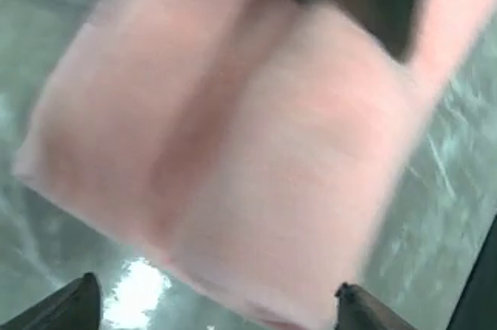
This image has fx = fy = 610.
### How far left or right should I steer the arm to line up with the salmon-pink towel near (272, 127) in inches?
right: 0.6

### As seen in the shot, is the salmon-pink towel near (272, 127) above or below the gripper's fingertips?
above

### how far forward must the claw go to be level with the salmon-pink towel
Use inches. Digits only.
3.3

